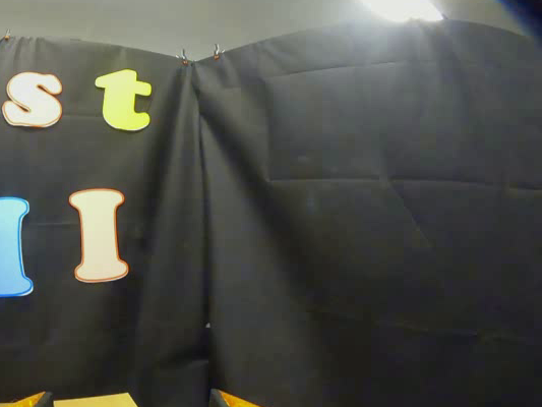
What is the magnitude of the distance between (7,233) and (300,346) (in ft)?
2.67

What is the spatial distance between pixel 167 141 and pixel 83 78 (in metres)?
0.37

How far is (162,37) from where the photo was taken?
1156 millimetres

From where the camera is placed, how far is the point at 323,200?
31.98 inches

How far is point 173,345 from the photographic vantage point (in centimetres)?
87.2

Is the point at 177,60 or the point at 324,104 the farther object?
the point at 177,60

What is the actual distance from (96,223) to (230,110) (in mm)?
582

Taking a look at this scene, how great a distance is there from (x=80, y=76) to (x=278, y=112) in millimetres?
625

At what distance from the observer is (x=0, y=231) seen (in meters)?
0.59

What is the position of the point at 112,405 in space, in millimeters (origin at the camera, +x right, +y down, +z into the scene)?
(-360, 588, 604)

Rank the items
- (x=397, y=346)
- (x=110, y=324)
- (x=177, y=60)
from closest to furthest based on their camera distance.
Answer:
(x=397, y=346)
(x=110, y=324)
(x=177, y=60)

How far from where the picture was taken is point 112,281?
823 millimetres

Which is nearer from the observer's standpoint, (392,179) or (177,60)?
(392,179)

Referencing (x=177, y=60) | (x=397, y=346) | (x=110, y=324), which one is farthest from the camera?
(x=177, y=60)

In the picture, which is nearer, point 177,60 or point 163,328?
point 163,328

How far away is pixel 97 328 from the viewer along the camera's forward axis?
2.494 ft

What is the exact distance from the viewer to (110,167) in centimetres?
88.1

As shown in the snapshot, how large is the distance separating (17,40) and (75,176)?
59.4 cm

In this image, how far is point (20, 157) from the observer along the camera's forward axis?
0.67 meters

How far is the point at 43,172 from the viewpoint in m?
0.72

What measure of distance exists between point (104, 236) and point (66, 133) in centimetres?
37.0

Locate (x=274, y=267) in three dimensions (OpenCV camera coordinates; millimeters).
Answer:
(11, 180, 825)

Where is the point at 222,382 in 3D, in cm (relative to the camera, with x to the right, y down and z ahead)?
(-9.7, 55.6, 77.8)
